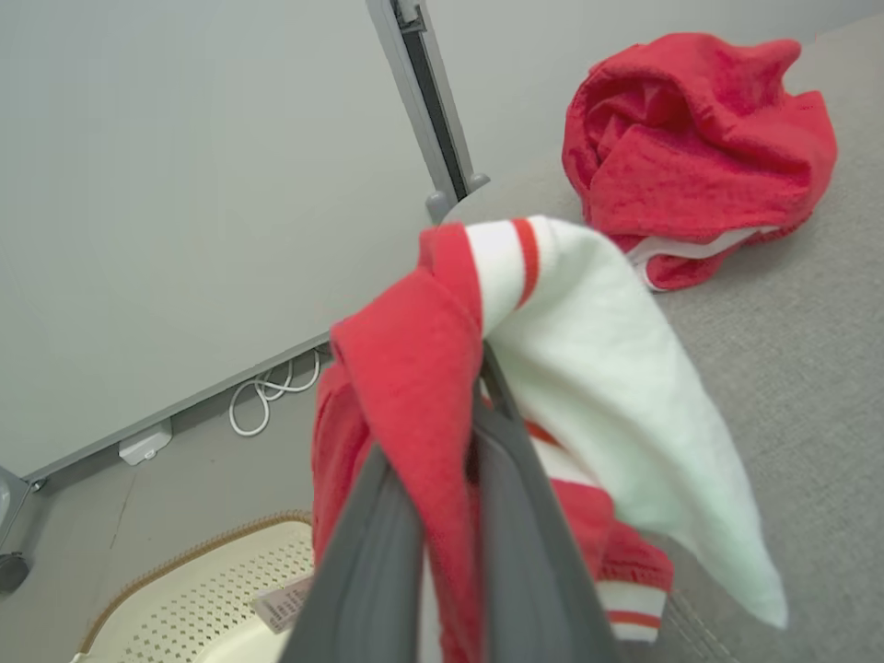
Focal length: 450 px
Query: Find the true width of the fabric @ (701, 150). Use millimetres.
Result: It measures about 147 mm.
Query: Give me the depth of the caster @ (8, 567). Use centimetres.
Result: That's 71.7 cm.
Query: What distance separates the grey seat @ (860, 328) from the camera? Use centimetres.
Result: About 20.5 cm from the camera.
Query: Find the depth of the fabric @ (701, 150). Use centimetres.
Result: The depth is 23.6 cm.
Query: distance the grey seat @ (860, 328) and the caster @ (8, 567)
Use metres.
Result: Just about 1.156 m.
